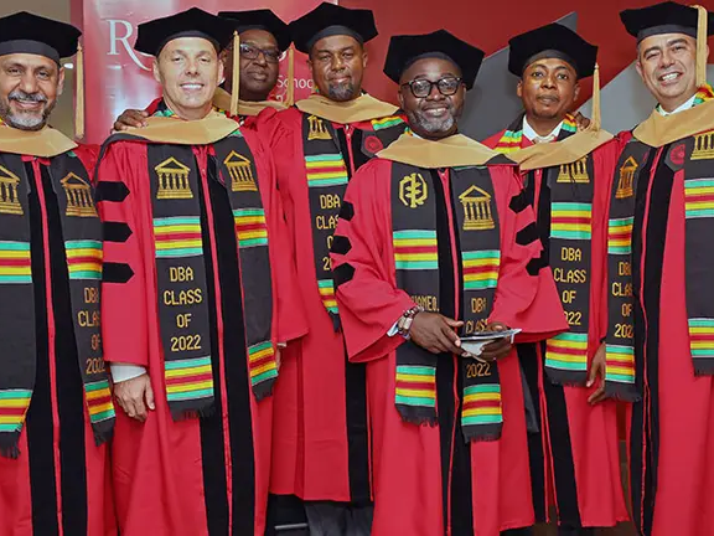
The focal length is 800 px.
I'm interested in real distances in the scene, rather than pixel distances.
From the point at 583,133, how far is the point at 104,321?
2.04 metres

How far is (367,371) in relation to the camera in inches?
123

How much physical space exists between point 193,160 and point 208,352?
0.70 metres

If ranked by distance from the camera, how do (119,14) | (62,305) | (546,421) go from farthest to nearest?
1. (119,14)
2. (546,421)
3. (62,305)

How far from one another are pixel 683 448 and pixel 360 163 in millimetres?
1720

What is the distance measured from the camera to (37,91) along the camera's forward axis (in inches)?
108

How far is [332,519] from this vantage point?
359cm

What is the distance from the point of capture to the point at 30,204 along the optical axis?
2696mm

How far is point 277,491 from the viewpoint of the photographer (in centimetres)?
356

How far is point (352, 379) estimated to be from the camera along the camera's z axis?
3.47m

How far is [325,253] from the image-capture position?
3.45m

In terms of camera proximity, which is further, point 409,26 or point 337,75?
point 409,26

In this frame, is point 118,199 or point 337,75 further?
point 337,75

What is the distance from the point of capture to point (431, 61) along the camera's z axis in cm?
299

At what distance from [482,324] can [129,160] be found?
1.40m

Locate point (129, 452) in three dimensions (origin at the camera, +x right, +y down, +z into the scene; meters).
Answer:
(-0.82, 0.66, 2.87)

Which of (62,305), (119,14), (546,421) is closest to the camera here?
(62,305)

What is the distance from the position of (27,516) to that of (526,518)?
182cm

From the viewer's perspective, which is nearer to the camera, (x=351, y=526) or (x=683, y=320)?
(x=683, y=320)

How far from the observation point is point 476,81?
15.2 feet

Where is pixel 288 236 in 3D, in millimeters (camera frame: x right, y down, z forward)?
(-288, -132, 3343)

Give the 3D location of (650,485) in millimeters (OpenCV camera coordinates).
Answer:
(1104, 819, 3013)

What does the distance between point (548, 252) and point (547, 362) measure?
1.46ft
